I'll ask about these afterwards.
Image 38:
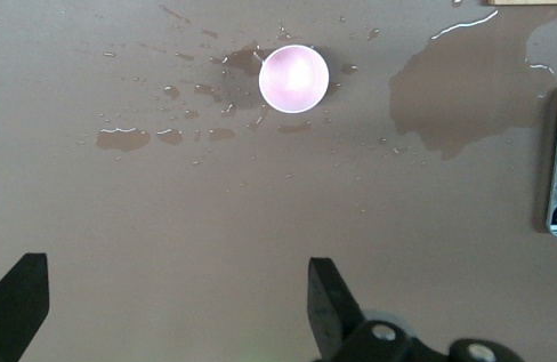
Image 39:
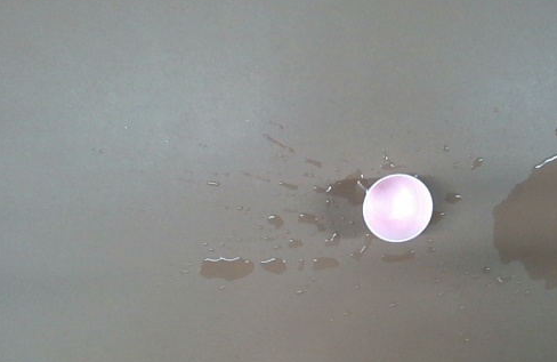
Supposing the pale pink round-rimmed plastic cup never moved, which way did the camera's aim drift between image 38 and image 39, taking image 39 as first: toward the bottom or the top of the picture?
the bottom
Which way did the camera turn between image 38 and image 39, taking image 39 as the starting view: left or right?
right
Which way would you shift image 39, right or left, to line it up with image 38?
left
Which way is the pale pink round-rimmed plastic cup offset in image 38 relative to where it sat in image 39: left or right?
left
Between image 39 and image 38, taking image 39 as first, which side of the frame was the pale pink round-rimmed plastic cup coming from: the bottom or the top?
the bottom
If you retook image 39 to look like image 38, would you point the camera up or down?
down
